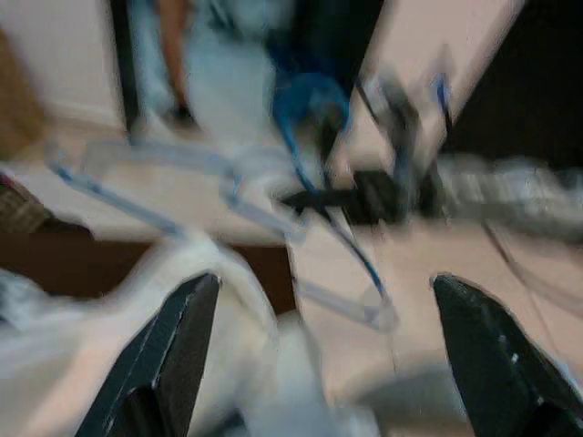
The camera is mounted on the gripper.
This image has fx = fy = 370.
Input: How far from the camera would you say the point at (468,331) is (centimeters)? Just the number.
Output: 8.8
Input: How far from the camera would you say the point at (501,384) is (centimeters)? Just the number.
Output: 7.6
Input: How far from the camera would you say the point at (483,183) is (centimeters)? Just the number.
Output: 32.8
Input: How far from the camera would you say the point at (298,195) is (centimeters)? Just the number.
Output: 33.4
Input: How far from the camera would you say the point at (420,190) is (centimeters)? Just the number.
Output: 32.7
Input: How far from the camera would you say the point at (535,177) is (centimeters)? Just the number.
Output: 32.2
